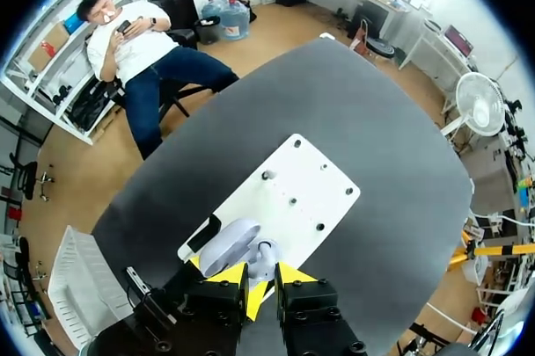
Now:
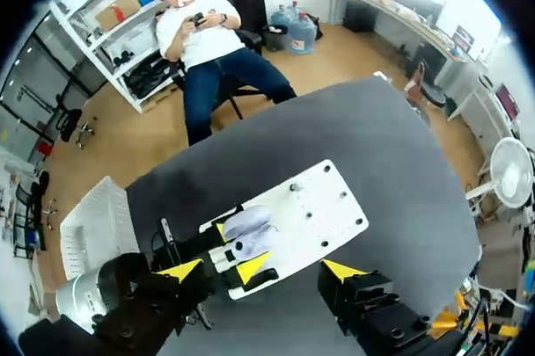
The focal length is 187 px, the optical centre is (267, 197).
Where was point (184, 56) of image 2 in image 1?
[119, 72]
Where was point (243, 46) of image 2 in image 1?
[176, 45]
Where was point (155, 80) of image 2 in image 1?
[97, 107]
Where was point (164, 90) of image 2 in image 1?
[108, 115]
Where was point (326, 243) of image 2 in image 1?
[321, 226]
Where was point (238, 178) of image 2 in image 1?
[203, 183]
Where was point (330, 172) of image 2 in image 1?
[302, 146]
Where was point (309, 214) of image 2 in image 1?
[293, 200]
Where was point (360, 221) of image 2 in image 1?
[350, 190]
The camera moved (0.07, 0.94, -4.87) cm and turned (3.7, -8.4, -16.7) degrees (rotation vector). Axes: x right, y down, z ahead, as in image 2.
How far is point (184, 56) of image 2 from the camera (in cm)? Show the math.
In image 1: (119, 72)
Lens distortion: too large to triangulate
Depth ≈ 78.4 cm
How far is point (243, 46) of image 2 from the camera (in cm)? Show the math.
In image 1: (176, 45)
Lens distortion: too large to triangulate
Depth ≈ 81.0 cm
